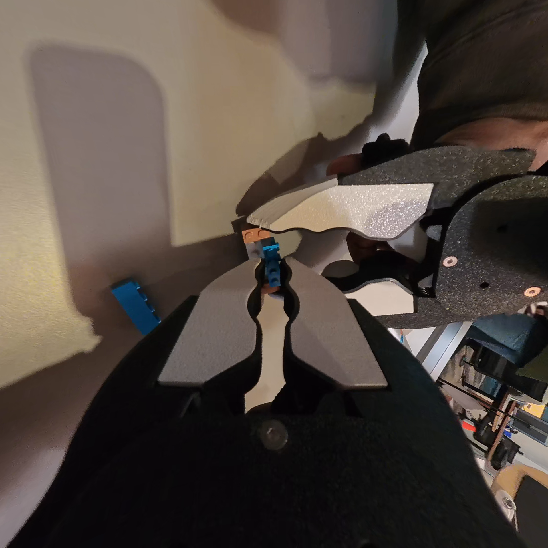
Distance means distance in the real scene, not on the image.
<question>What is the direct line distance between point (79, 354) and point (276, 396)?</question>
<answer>Roughly 0.108 meters</answer>
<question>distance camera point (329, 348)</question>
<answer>Roughly 0.074 meters</answer>
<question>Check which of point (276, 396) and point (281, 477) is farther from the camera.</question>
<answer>Point (276, 396)</answer>
